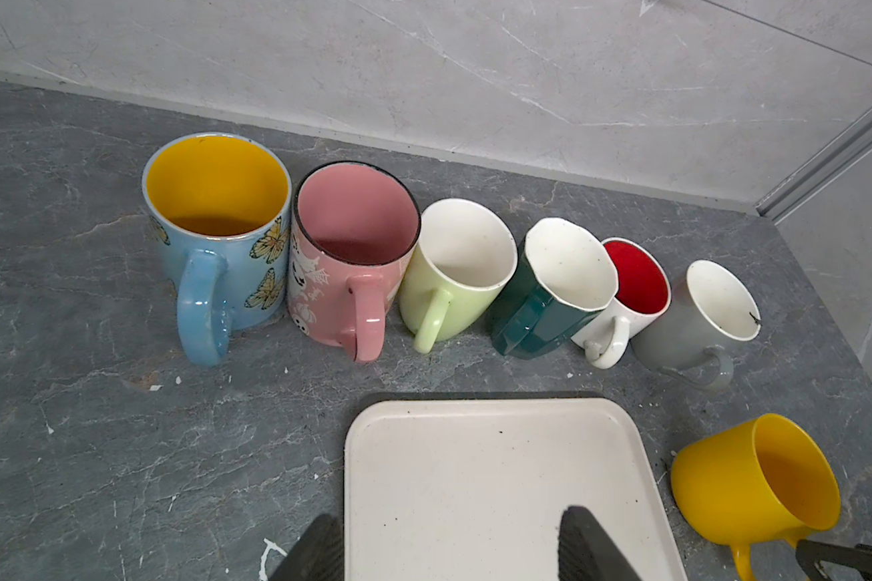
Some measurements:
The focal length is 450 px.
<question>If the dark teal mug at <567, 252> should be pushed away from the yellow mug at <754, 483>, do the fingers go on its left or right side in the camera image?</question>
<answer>right</answer>
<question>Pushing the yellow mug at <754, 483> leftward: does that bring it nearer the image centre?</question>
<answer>yes</answer>
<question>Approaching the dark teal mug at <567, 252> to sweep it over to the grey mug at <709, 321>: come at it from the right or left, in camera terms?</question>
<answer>left</answer>
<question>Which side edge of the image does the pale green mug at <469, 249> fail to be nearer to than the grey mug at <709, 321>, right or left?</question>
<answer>right</answer>
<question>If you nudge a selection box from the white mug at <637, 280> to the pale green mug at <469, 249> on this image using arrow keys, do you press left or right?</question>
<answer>left</answer>
